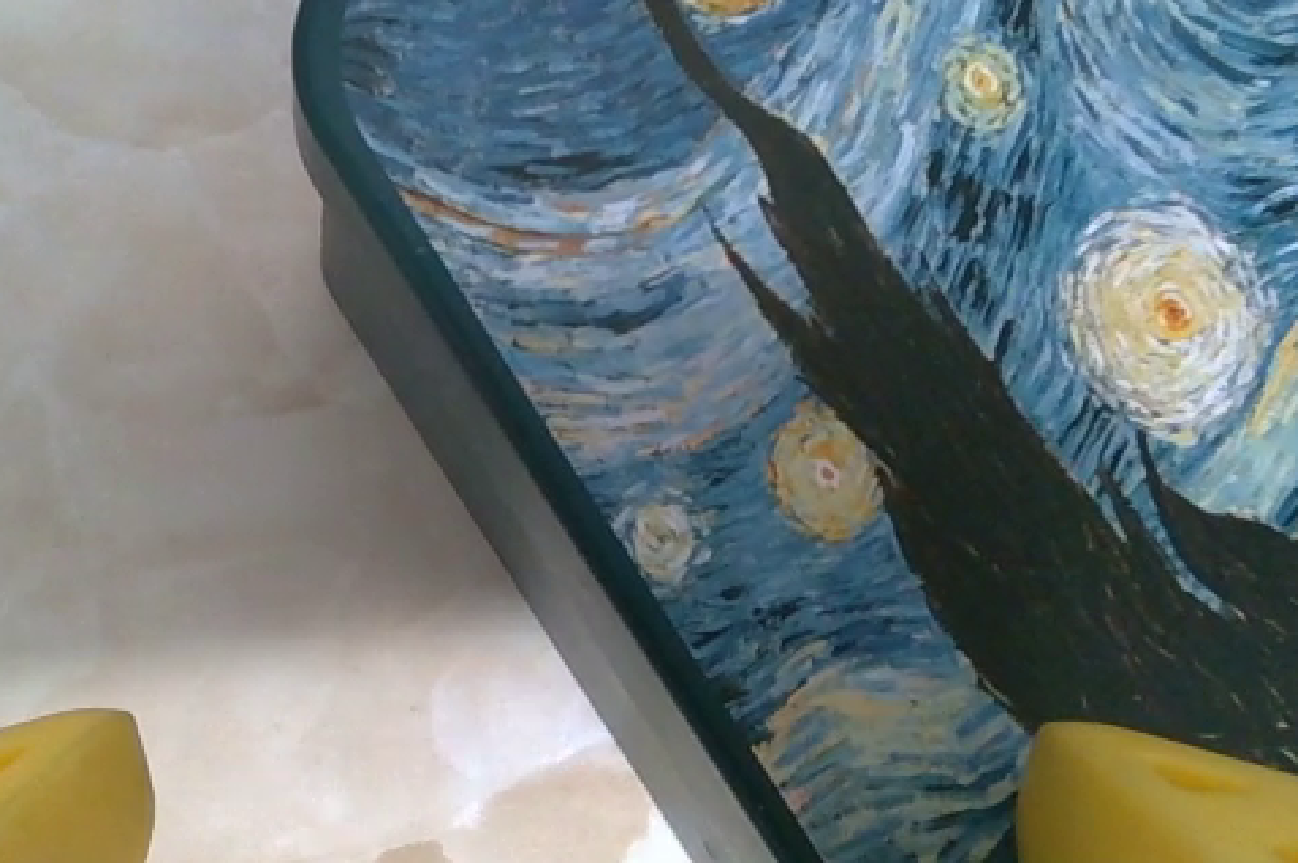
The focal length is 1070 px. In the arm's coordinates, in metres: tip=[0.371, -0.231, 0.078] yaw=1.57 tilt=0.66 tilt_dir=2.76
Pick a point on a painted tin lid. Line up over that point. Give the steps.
Painted tin lid: pixel (949, 267)
Where the gripper would land: (462, 684)
Gap right in the picture: about 0.031 m
Gap up in the picture: about 0.045 m
Picture right, in the arm's axes = (cos(yaw), sin(yaw)) = (cos(1.57), sin(1.57)) = (0.001, 1.000)
Picture up, in the arm's axes = (-sin(yaw), cos(yaw)) = (-1.000, 0.001)
Move = gap right * picture right + gap up * picture up = 0.031 * (0.001, 1.000) + 0.045 * (-1.000, 0.001) = (-0.045, 0.031) m
Target = tip + move = (0.371, -0.231) + (-0.045, 0.031) = (0.326, -0.200) m
Length of the move = sqrt((-0.045)^2 + 0.031^2) = 0.055 m
Lined up before the move (within 0.02 m)? 0.055 >= 0.02, so no
